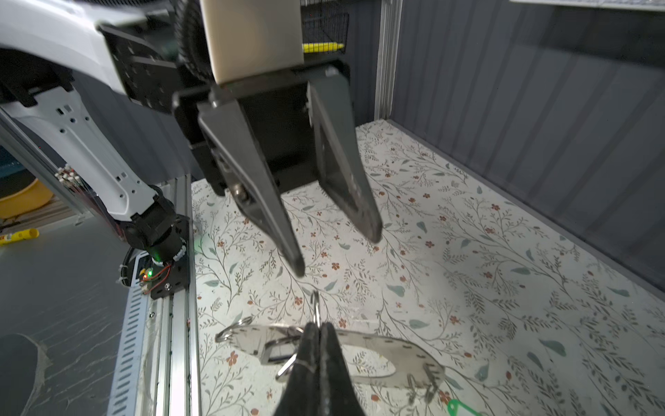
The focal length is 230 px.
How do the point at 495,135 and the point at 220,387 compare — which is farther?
the point at 495,135

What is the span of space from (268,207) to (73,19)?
0.259 m

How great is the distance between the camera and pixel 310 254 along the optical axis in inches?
19.65

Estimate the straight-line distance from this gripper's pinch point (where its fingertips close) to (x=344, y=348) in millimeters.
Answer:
321

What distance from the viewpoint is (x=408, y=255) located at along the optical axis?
47.3 centimetres

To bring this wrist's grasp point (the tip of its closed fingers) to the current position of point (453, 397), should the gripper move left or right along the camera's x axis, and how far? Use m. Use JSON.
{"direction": "right", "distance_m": 0.182}

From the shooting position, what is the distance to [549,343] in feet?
1.135

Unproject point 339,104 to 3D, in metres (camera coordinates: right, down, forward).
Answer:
(0.010, -0.046, 0.118)

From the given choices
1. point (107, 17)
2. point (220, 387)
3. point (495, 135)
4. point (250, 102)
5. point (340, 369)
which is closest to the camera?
point (340, 369)

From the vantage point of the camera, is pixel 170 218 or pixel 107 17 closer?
pixel 107 17

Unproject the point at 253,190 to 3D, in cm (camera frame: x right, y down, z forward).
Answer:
(-2.8, -0.5, 9.8)

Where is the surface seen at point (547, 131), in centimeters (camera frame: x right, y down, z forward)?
(46.0, -13.5, 47.2)

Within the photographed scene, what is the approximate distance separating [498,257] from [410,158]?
0.339m

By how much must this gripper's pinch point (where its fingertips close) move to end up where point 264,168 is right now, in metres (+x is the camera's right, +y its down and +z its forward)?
(-0.023, -0.064, 0.007)

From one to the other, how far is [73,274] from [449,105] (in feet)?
3.330

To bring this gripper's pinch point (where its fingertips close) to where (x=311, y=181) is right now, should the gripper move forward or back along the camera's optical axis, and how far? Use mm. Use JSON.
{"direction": "forward", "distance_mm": 71}

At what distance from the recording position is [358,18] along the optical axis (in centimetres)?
71.1

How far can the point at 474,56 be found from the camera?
21.85 inches

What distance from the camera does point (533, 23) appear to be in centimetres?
43.8

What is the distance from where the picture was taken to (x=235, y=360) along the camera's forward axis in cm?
37.3

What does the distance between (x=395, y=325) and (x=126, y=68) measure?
454mm

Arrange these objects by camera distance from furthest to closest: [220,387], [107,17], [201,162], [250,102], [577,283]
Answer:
[577,283], [220,387], [107,17], [201,162], [250,102]

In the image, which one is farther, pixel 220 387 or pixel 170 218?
pixel 170 218

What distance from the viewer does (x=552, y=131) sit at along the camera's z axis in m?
0.465

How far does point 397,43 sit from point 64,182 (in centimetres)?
93.5

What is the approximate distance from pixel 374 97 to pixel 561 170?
0.592 metres

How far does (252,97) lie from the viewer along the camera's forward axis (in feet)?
0.392
